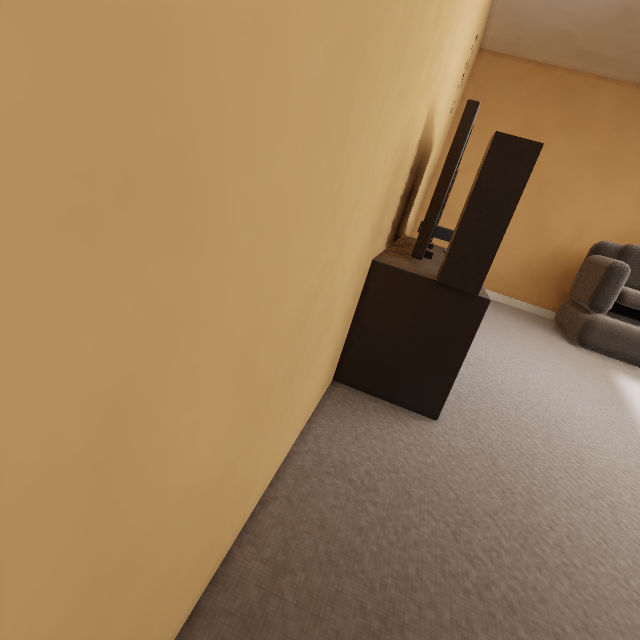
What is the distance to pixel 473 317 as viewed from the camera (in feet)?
5.448

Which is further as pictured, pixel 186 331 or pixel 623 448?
pixel 623 448

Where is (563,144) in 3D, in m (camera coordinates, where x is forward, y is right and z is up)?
(4.698, 2.831, 2.041)

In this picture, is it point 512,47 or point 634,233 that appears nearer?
point 512,47

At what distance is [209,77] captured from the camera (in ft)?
0.921

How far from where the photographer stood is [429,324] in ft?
5.630

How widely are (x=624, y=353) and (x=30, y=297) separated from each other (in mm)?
4866

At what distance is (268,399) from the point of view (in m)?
0.798

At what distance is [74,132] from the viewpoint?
19.8 cm

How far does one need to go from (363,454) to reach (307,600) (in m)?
0.596

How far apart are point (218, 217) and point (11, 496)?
24.9cm

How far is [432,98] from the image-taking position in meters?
1.738

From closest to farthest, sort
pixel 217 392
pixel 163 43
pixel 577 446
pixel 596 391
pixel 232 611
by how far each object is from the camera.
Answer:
pixel 163 43
pixel 217 392
pixel 232 611
pixel 577 446
pixel 596 391

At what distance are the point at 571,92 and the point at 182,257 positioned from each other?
5.733 meters

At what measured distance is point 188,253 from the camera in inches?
13.17

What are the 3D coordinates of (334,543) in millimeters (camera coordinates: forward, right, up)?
(1057, 38, -585)

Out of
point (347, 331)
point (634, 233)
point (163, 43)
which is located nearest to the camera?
point (163, 43)

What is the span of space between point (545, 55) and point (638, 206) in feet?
6.571

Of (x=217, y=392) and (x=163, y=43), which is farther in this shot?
(x=217, y=392)

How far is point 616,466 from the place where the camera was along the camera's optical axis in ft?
6.272

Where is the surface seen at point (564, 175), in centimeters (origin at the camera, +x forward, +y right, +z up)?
(477.3, 288.8, 170.7)

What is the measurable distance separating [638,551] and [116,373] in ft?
5.914

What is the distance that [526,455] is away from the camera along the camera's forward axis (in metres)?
1.768
